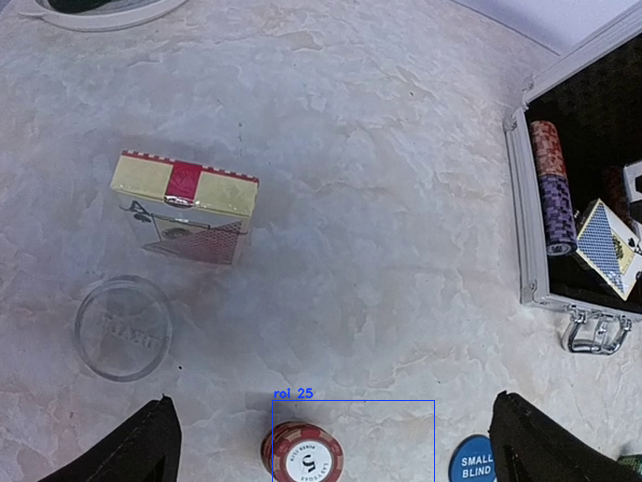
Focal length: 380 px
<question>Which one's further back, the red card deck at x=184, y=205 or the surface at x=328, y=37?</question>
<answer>The surface at x=328, y=37.</answer>
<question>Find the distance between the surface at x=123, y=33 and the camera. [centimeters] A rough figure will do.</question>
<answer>About 28 cm.</answer>
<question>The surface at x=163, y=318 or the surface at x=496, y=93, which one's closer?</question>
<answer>The surface at x=163, y=318.</answer>
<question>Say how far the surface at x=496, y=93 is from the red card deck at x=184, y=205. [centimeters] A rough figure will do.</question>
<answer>About 39 cm.</answer>
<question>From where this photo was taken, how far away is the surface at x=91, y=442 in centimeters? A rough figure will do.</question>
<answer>About 18 cm.</answer>
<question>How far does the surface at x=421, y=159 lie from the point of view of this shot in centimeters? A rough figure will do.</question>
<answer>About 32 cm.</answer>
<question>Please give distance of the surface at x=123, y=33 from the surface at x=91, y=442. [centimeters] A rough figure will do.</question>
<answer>About 32 cm.</answer>
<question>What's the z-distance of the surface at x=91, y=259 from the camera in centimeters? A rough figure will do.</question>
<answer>About 21 cm.</answer>
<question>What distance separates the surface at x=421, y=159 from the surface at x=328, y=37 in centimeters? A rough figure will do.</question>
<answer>About 15 cm.</answer>
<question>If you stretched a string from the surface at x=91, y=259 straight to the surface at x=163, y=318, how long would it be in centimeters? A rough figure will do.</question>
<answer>About 6 cm.</answer>
